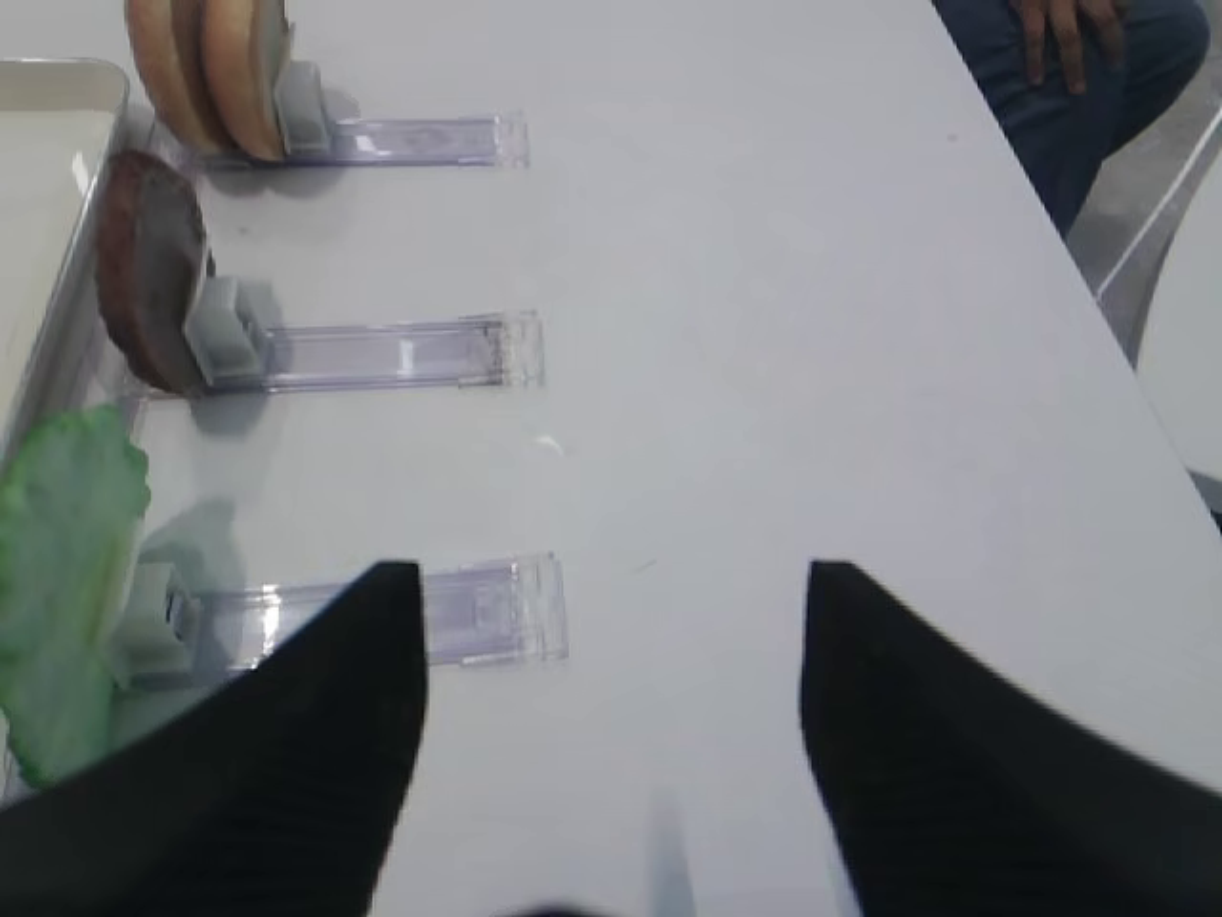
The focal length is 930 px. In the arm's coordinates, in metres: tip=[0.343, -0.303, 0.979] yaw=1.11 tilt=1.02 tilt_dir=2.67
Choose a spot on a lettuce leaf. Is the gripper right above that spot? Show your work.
Lettuce leaf: pixel (67, 554)
Going straight down, the gripper lands at: (589, 913)
Gap right in the image ≈ -0.150 m
Gap up in the image ≈ 0.076 m
Image right, in the arm's axes = (cos(yaw), sin(yaw)) = (cos(1.11), sin(1.11)) = (0.445, 0.896)
Image up, in the arm's axes = (-sin(yaw), cos(yaw)) = (-0.896, 0.445)
Move = gap right · image right + gap up · image up = -0.150 · (0.445, 0.896) + 0.076 · (-0.896, 0.445) = (-0.135, -0.101) m
Target = tip + move = (0.343, -0.303) + (-0.135, -0.101) = (0.208, -0.404) m
Length of the move = √((-0.135)² + (-0.101)²) = 0.169 m
Lined up (within 0.02 m)? 0.169 ≥ 0.02, so no
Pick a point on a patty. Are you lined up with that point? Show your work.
Patty: pixel (147, 268)
Going straight down, the gripper lands at: (589, 913)
Gap right in the image ≈ -0.160 m
Gap up in the image ≈ 0.188 m
Image right, in the arm's axes = (cos(yaw), sin(yaw)) = (cos(1.11), sin(1.11)) = (0.445, 0.896)
Image up, in the arm's axes = (-sin(yaw), cos(yaw)) = (-0.896, 0.445)
Move = gap right · image right + gap up · image up = -0.160 · (0.445, 0.896) + 0.188 · (-0.896, 0.445) = (-0.240, -0.060) m
Target = tip + move = (0.343, -0.303) + (-0.240, -0.060) = (0.103, -0.363) m
Length of the move = √((-0.240)² + (-0.060)²) = 0.247 m
Lined up (within 0.02 m)? 0.247 ≥ 0.02, so no
